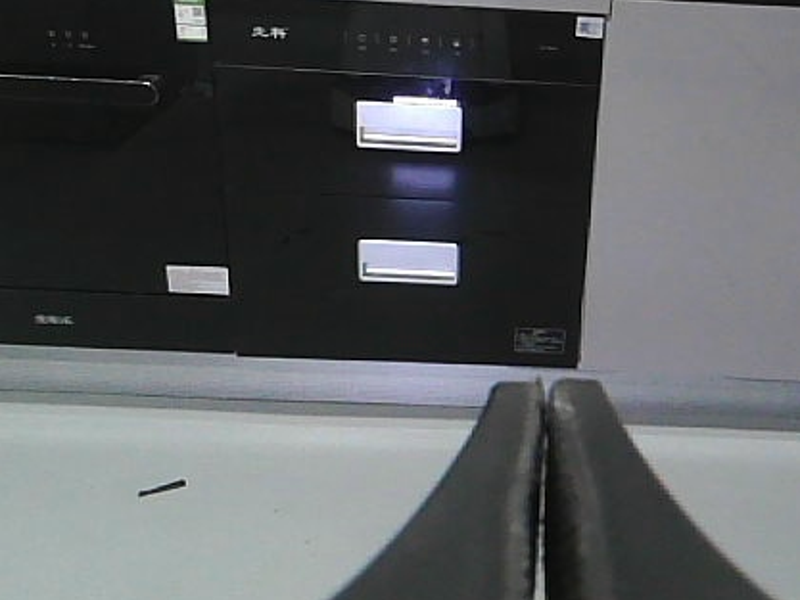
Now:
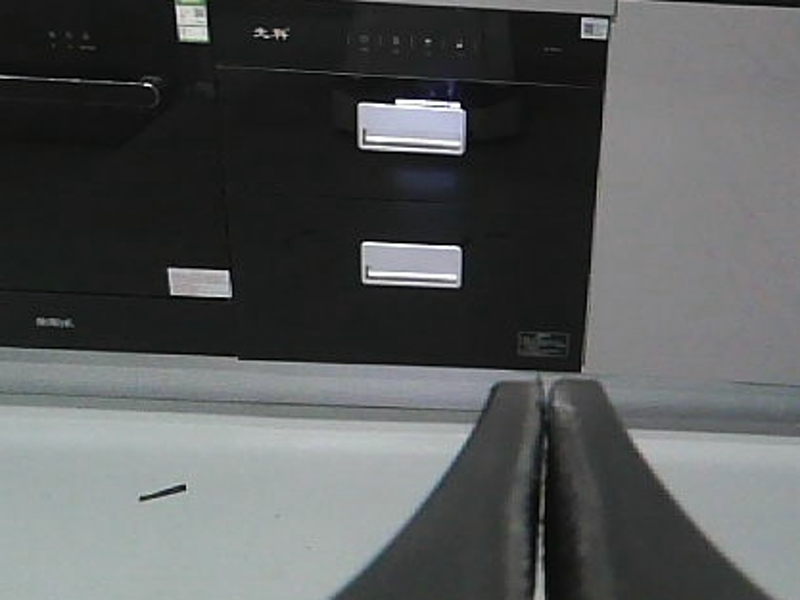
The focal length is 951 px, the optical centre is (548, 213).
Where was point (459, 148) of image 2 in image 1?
[456, 146]
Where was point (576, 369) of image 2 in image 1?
[572, 364]
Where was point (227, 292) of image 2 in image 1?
[225, 289]
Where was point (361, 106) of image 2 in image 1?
[359, 104]
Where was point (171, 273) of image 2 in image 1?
[170, 270]
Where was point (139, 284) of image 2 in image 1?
[137, 282]
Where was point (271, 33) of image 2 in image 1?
[269, 32]
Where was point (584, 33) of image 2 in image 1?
[579, 32]
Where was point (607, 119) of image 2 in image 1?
[602, 118]
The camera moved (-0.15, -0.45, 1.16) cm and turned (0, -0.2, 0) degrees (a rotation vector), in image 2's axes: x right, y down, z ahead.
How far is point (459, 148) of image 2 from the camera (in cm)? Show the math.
Same point in image 1: (456, 146)
Lens distortion: small
Corrected for the turn = (456, 146) rotated by (0, 0.2, 0) degrees = (459, 146)
Parallax in y = 146 − 148 = -2 px, too small to triangulate
Estimated depth ≈ 147.1 cm
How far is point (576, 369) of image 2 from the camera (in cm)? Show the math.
Same point in image 1: (572, 364)
Lens distortion: small
Corrected for the turn = (572, 364) rotated by (0, 0.2, 0) degrees = (575, 364)
Parallax in y = 364 − 369 = -5 px, too small to triangulate
Estimated depth ≈ 164.3 cm
